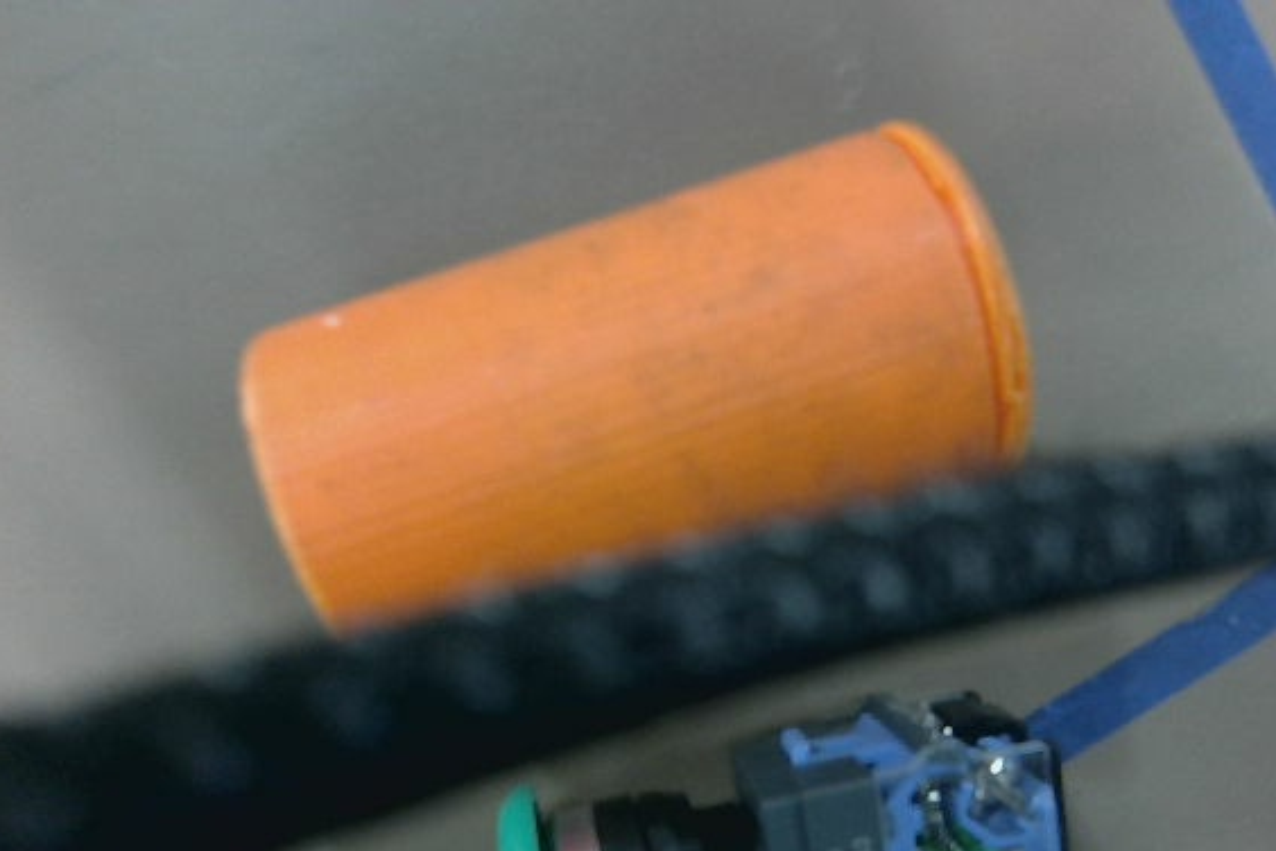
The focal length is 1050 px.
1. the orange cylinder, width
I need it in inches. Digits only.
1.4
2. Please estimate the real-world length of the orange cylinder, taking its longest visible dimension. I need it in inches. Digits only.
3.1
